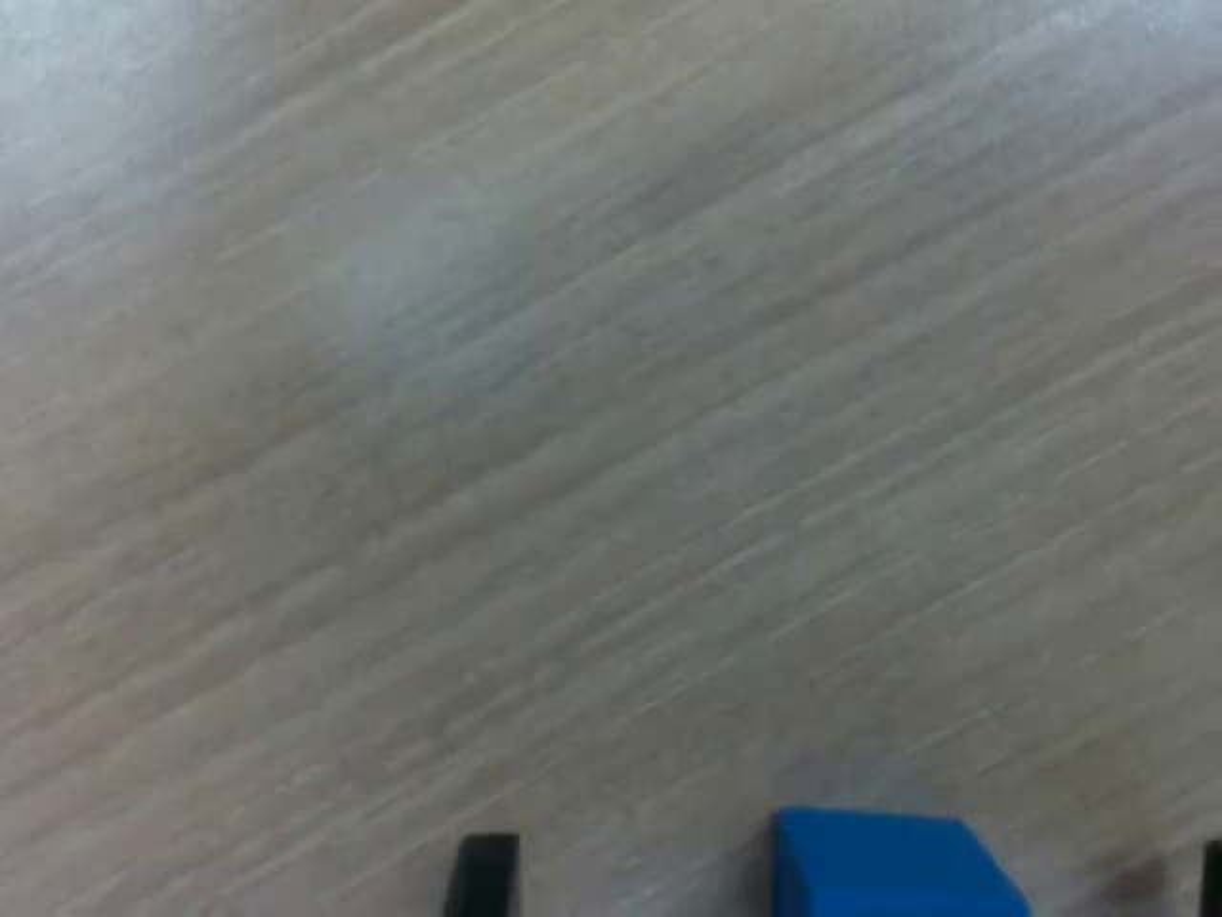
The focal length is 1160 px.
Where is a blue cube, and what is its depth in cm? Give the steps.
Position in the image: (846, 864)
Edge pixels: (776, 862), (993, 862)
Span in the image = 993 - 776 = 217 px
True span: about 2.6 cm
Depth = focal length * true span / span in the image = 1160 * 2.6 / 217 = 13.9 cm
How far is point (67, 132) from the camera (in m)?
0.150
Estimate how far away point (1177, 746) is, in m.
0.157
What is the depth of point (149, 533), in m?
0.154
